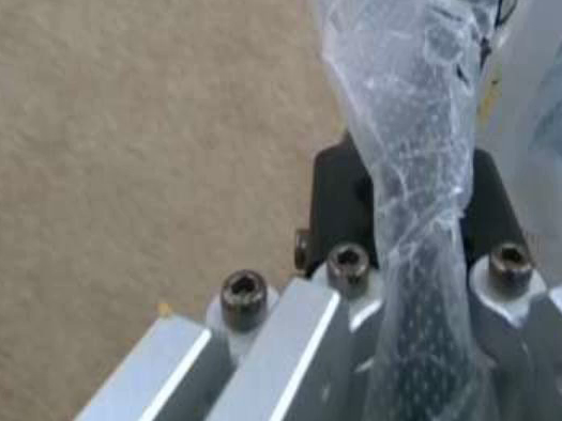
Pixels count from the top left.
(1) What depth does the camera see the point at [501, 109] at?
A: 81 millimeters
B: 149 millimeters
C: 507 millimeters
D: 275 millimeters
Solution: B
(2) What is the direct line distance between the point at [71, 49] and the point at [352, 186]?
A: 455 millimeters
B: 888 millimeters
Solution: A
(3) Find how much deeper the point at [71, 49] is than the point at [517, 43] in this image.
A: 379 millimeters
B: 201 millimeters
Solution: A
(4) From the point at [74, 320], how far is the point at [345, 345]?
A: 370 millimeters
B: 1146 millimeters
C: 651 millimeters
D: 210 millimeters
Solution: A
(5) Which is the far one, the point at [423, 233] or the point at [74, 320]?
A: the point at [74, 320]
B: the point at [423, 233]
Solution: A
